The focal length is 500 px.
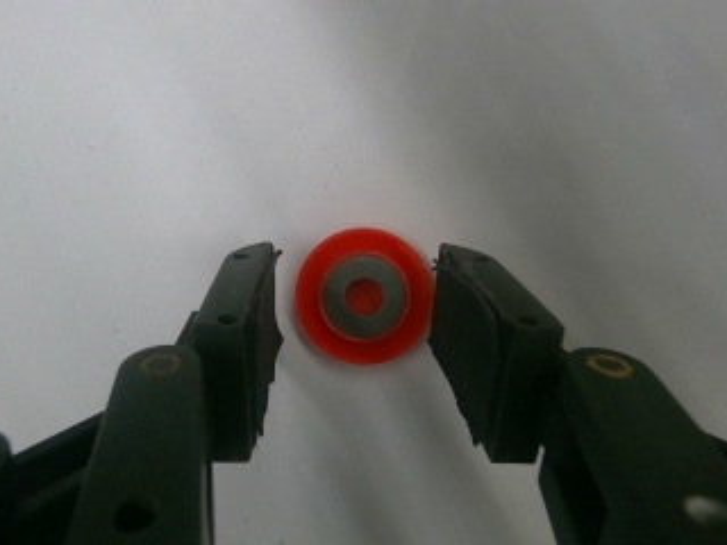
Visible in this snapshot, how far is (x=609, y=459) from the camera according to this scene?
0.054 metres

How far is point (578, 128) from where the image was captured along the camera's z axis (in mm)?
117

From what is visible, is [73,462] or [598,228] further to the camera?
[598,228]

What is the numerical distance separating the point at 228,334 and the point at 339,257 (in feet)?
0.126

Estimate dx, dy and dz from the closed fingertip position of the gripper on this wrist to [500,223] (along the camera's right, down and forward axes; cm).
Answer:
(3.3, -1.8, 0.3)

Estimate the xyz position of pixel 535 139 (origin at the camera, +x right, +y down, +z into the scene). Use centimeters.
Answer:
(3.9, -3.0, 11.6)

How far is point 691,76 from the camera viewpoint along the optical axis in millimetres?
117

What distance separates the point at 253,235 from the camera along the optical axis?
11.5cm

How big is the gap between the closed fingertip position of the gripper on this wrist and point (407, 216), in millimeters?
23

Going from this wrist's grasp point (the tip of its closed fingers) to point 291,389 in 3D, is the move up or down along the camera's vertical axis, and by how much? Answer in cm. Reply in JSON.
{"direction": "down", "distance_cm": 2.1}

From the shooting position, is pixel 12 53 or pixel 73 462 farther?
pixel 12 53

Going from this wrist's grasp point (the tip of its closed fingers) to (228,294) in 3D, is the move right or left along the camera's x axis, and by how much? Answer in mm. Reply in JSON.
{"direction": "left", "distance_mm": 21}

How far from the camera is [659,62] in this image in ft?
0.385

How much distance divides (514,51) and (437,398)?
82 mm

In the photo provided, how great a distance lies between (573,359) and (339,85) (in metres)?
0.080

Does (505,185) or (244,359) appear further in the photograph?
(505,185)

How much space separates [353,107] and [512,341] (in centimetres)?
7.0

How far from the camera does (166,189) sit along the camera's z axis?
0.376 feet

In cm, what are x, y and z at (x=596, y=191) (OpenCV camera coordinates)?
(5.2, -1.8, 11.6)

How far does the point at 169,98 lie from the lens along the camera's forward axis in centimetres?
11.5

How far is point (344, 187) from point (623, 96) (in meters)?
0.066

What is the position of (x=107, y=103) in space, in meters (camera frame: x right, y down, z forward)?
(-0.063, -0.042, 0.115)

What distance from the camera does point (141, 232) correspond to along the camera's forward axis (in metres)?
0.114

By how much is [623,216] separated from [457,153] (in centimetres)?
3.9

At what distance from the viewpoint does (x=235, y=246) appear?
0.114m
